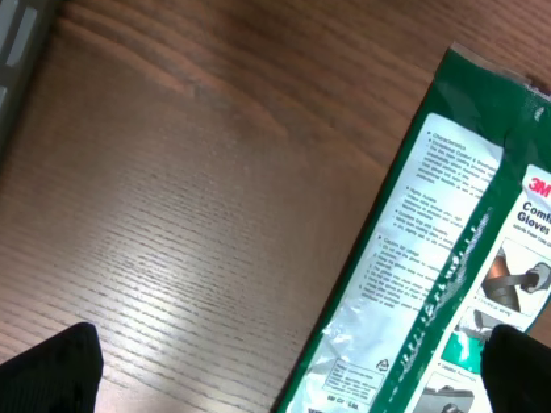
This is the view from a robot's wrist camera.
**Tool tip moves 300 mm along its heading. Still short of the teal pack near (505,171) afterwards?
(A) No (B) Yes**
A

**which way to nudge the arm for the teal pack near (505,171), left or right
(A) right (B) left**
A

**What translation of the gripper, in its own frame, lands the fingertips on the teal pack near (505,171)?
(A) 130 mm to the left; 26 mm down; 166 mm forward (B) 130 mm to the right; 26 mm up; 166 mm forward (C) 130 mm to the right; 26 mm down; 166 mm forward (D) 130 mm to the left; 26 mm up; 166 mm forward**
C

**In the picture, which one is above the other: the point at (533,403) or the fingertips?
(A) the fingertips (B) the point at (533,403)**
A

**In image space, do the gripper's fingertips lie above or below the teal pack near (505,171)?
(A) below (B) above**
A

